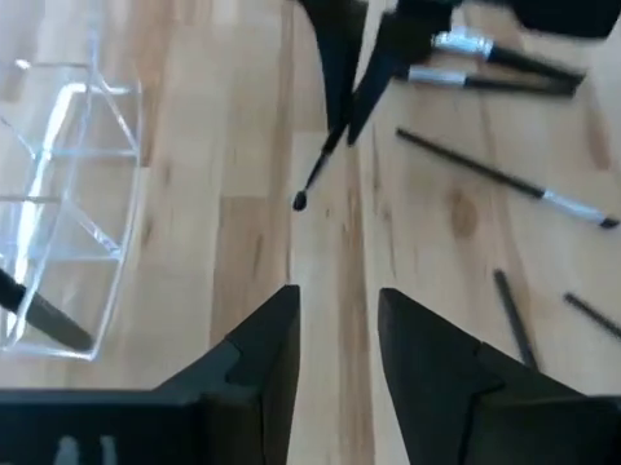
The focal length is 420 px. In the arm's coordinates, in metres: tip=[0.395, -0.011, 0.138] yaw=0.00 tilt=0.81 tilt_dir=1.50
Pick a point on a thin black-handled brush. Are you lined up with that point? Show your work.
Thin black-handled brush: at (537, 193)
Spot straight below the gripper: (314, 378)
Error right in the image: about 0.146 m
Error up in the image: about 0.113 m
Image right, in the arm's axes = (cos(yaw), sin(yaw)) = (cos(0.00), sin(0.00)) = (1.000, 0.000)
Image up, in the arm's axes = (-sin(yaw), cos(yaw)) = (0.000, 1.000)
Move = error right * image right + error up * image up = 0.146 * (1.000, 0.000) + 0.113 * (0.000, 1.000) = (0.146, 0.113) m
Goal = tip + move = (0.395, -0.011) + (0.146, 0.113) = (0.541, 0.102) m
Distance to move = sqrt(0.146^2 + 0.113^2) = 0.185 m
Lined up (within 0.02 m)? 0.185 >= 0.02, so no
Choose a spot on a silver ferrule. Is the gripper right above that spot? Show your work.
Silver ferrule: at (581, 211)
Spot straight below the gripper: (314, 378)
Error right in the image: about 0.173 m
Error up in the image: about 0.101 m
Image right, in the arm's axes = (cos(yaw), sin(yaw)) = (cos(0.00), sin(0.00)) = (1.000, 0.000)
Image up, in the arm's axes = (-sin(yaw), cos(yaw)) = (0.000, 1.000)
Move = error right * image right + error up * image up = 0.173 * (1.000, 0.000) + 0.101 * (0.000, 1.000) = (0.173, 0.101) m
Goal = tip + move = (0.395, -0.011) + (0.173, 0.101) = (0.568, 0.090) m
Distance to move = sqrt(0.173^2 + 0.101^2) = 0.200 m
Lined up (within 0.02 m)? 0.200 >= 0.02, so no
